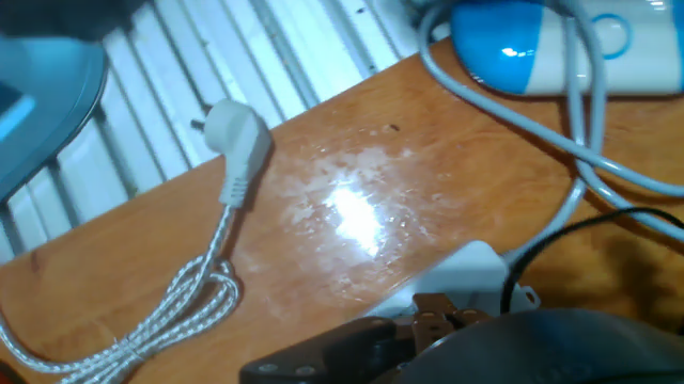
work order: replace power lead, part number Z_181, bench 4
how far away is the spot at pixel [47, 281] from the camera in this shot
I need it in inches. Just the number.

12.9

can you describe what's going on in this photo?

a wooden surface has a white plug with a bundled, patterned cord on the left and a thicker pale cable looping around on the right. there's a blue and white object in the top right corner, and a ridged, light-coloured surface beyond the wood. dark parts of what looks like the gripper show at the bottom.

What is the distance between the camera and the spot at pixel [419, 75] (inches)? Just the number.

12.8

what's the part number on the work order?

part number Z_181

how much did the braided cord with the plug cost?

i can't tell its price from a photo.

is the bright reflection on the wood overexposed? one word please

yes

